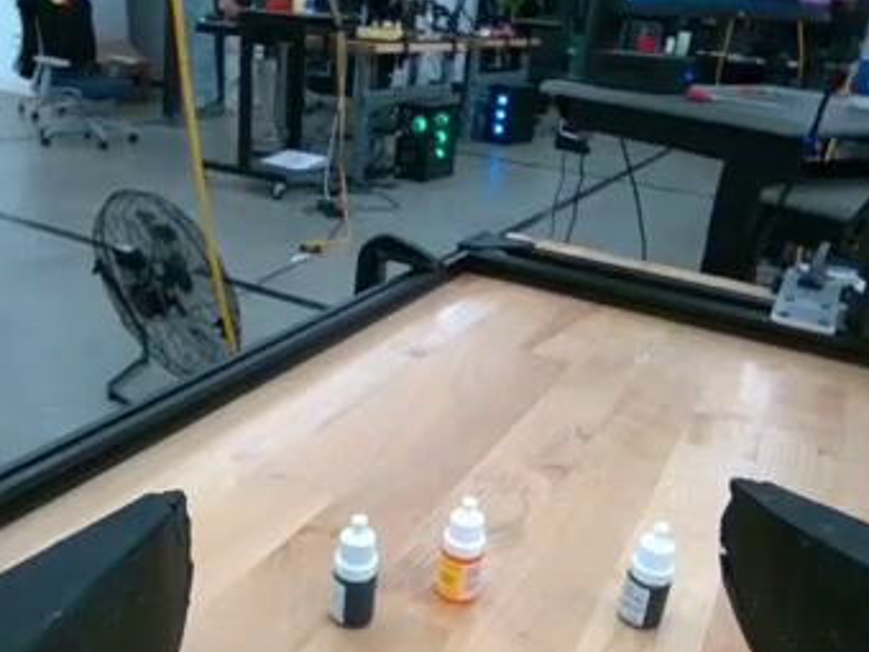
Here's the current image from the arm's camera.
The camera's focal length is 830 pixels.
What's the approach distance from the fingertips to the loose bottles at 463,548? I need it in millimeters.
215 millimeters.

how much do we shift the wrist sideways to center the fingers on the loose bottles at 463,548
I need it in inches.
Right 1.1 inches.

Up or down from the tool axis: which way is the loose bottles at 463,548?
Down.

